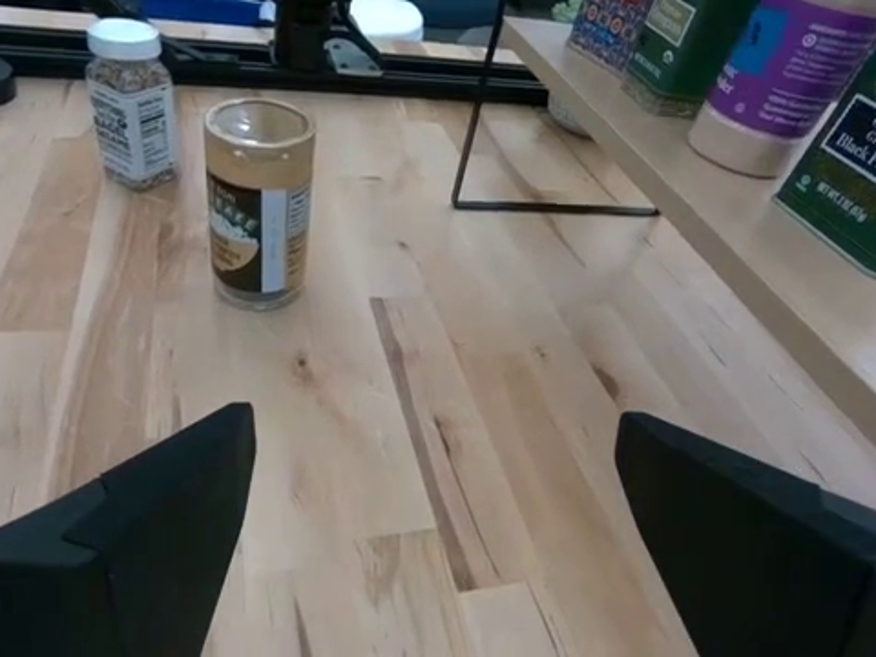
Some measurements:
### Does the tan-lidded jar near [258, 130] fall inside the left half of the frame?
yes

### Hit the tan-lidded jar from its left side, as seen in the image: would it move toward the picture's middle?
yes

